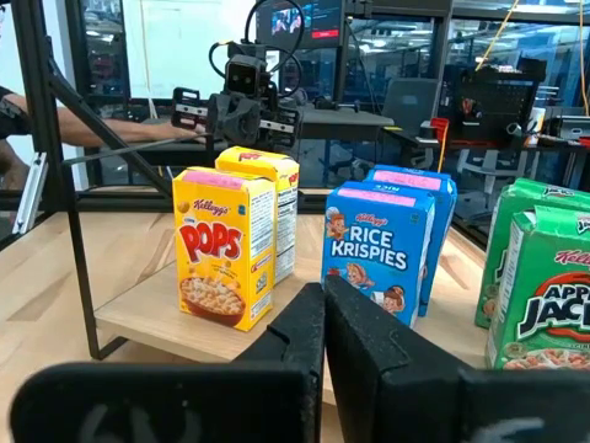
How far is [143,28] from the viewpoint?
342.6cm

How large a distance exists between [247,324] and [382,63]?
344.1cm

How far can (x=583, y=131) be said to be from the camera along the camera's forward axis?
3.359m

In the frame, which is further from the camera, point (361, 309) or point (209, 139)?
point (209, 139)

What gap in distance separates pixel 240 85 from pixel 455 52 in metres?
3.291

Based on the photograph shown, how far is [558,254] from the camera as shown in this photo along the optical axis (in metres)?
0.240

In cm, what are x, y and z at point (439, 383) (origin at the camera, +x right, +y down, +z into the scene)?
(1.5, 1.7, 4.3)

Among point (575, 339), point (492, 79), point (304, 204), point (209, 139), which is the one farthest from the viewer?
point (492, 79)

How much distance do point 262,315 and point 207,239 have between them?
84 mm

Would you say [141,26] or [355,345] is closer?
[355,345]

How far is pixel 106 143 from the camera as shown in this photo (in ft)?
2.226

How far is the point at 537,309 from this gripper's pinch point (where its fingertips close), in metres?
0.205

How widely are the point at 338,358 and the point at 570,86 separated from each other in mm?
4213

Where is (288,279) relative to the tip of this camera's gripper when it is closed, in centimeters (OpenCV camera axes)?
(-1.4, 4.4, 32.5)

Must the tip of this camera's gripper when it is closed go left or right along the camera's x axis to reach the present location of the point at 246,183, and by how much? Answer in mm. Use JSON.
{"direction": "left", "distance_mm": 43}

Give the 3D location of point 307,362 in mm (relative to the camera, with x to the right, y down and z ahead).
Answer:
(2, 21, 61)

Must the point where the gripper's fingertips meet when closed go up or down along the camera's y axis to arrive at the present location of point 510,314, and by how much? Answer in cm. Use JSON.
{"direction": "down", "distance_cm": 4.0}

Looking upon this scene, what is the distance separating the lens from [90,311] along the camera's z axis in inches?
13.00

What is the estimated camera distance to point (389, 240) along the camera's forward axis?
0.903 ft

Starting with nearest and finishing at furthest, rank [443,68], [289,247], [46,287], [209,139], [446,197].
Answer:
1. [446,197]
2. [289,247]
3. [46,287]
4. [209,139]
5. [443,68]

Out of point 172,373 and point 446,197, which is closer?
point 172,373

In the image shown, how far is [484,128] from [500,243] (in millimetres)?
2766

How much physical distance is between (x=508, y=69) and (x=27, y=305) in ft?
10.033

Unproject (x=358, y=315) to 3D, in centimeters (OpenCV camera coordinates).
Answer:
(1.2, 1.9, 8.0)

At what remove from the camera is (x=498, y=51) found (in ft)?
10.865

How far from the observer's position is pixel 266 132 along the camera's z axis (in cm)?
58.0

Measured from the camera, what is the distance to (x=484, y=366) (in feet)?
0.998
